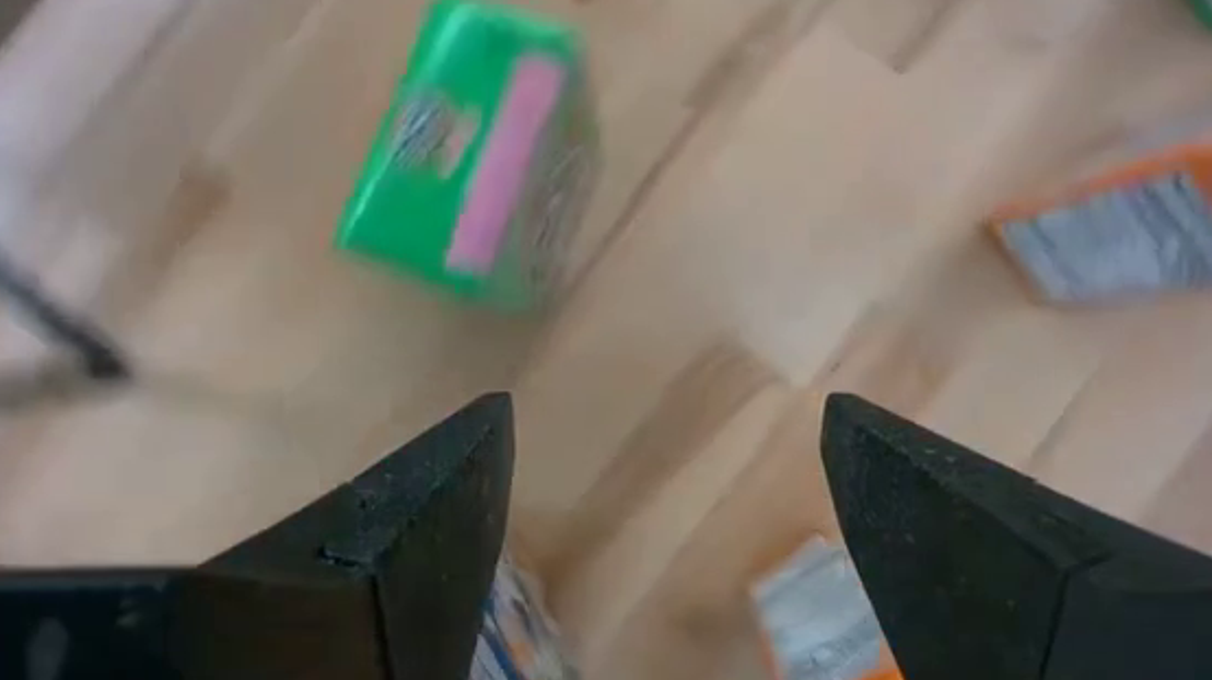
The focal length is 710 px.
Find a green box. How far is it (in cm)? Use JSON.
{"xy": [471, 195], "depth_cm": 17.3}
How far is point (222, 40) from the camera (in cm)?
30.6
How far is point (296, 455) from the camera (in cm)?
29.6
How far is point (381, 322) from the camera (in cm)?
29.7
